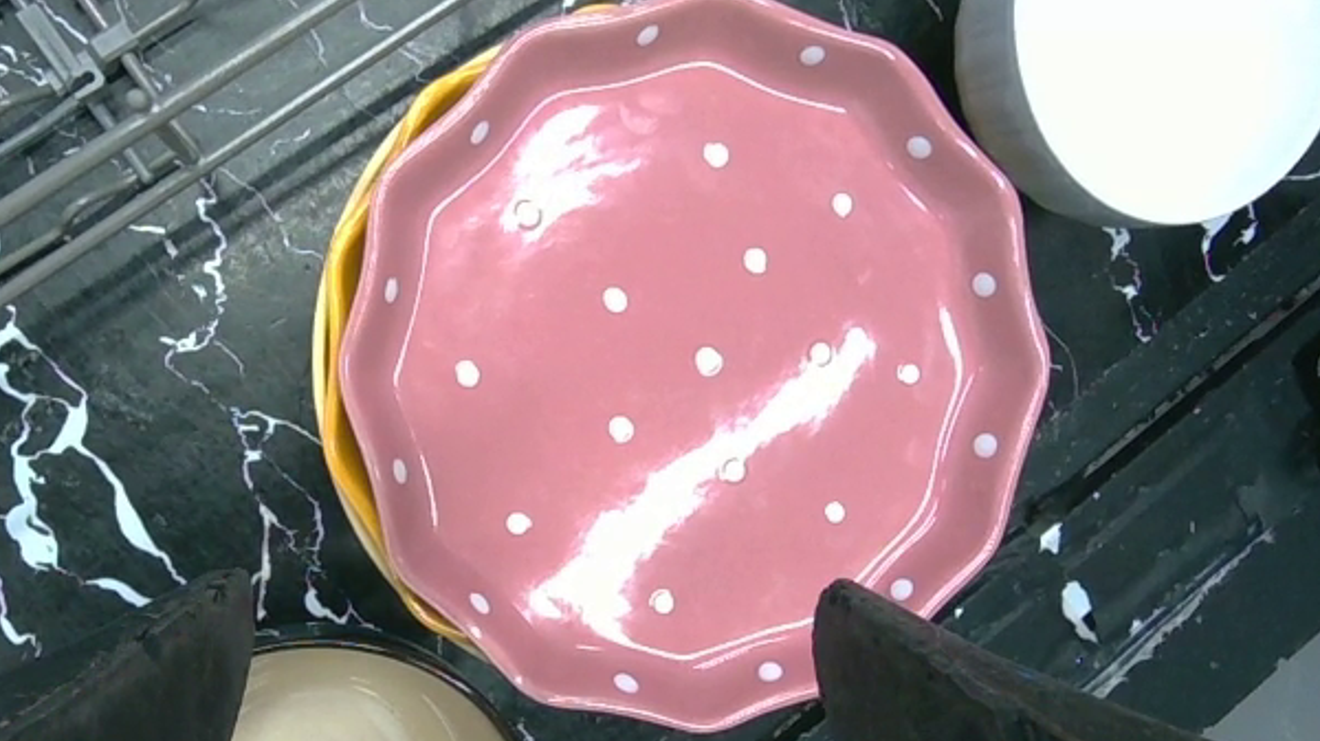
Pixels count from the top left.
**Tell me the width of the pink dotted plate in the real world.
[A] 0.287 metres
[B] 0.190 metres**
[B]

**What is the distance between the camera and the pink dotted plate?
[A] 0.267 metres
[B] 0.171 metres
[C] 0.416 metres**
[A]

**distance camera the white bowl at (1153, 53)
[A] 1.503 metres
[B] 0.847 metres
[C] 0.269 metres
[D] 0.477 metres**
[C]

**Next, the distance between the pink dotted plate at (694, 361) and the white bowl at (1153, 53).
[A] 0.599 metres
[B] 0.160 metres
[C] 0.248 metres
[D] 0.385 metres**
[B]

